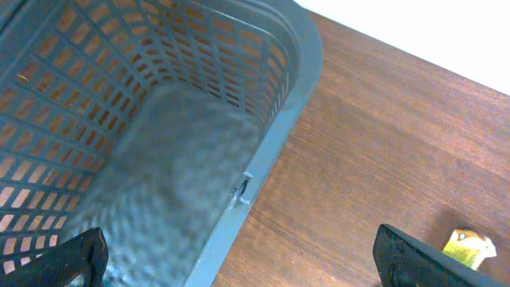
Is the grey basket at (192,65) less than 200 mm away from the gripper tips or not? Answer in JSON. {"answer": false}
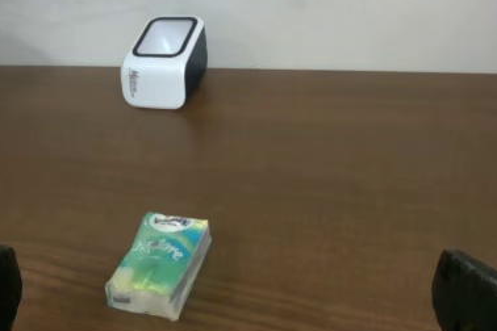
Is the green pack at (147,285) less than 410 mm away from the gripper tips or not? Answer in JSON. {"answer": true}
